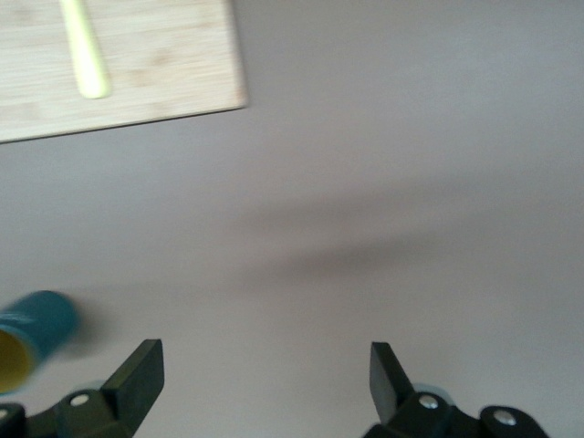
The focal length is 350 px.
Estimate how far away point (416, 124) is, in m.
0.455
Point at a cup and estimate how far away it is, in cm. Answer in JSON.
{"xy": [31, 333], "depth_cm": 36.0}
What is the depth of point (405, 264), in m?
0.490
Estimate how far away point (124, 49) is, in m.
0.391
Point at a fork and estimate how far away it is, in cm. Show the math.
Pixel: (83, 45)
Endpoints: (70, 51), (98, 44)
Size in pixels = √((98 - 70)² + (51 - 44)²) = 29 px
Actual size ≈ 3.1 cm
Distance from the camera = focal length · actual size / size in pixels = 350 · 3.1 / 29 = 37.4 cm
